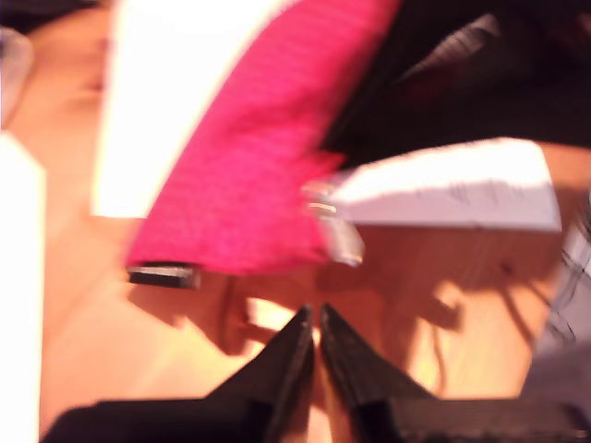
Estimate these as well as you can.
Question: Report the depth value at the bag at (240, 185). Answer in centimeters. A rough figure will do.
Answer: Looking through the camera, the bag at (240, 185) is about 15 cm away.

Question: What is the depth value of the spot at pixel (329, 39)? Answer in centimeters. A rough figure will do.
Answer: The estimated depth of the spot at pixel (329, 39) from the camera is 15 cm.

Question: which is nearer, the spot at pixel (179, 81) or the spot at pixel (488, 81)
Answer: Between the spot at pixel (179, 81) and the spot at pixel (488, 81), the one more in the foreground is the spot at pixel (488, 81).

Question: For this image, is the camera closer to the spot at pixel (126, 337) or not, when compared with the spot at pixel (147, 126)?
Answer: Yes

Question: Need depth of the spot at pixel (510, 382) from the camera. Answer in centimeters. A rough figure will do.
Answer: The spot at pixel (510, 382) sits 24 cm from the camera.

Question: Checking: how far is the spot at pixel (25, 249) from my camera right now? Answer in centimeters. A rough figure will do.
Answer: The estimated depth of the spot at pixel (25, 249) from the camera is 22 cm.

Question: What is the true 3D distance from the spot at pixel (147, 126) to the bag at (240, 185)? Answer in centimeters. A rough figure will do.
Answer: Going straight from the spot at pixel (147, 126) to the bag at (240, 185) covers 15 cm.

